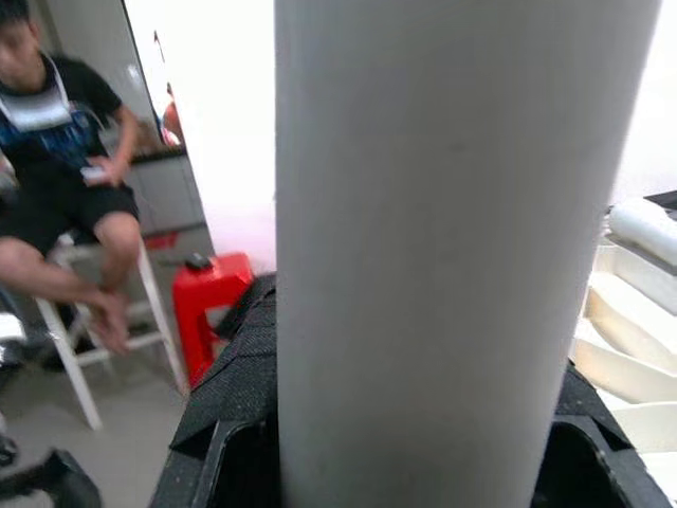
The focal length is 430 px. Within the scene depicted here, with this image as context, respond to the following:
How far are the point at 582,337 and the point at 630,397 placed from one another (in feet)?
0.193

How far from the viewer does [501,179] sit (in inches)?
1.67

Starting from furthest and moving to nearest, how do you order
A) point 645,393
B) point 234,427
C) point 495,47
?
1. point 645,393
2. point 234,427
3. point 495,47

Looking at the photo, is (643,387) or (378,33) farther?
(643,387)

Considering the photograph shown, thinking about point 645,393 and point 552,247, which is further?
point 645,393

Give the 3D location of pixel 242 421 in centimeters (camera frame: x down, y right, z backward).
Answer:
(2.4, -1.4, -6.0)

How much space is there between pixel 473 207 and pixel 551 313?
0.059 feet

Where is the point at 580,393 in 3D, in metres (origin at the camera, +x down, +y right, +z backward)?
(0.023, 0.039, -0.069)

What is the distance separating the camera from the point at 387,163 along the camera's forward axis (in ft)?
0.143

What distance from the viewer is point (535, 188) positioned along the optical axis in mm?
44

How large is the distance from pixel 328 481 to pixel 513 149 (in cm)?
4.7

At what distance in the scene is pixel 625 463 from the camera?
6.0 cm

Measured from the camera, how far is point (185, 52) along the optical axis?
0.958 metres

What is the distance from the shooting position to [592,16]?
0.040 m

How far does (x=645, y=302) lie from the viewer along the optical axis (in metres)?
0.350

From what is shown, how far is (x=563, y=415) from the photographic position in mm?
65

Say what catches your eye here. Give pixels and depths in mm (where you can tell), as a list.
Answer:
- person (62,158)
- pole (456,242): 45 mm
- red stool (212,295)
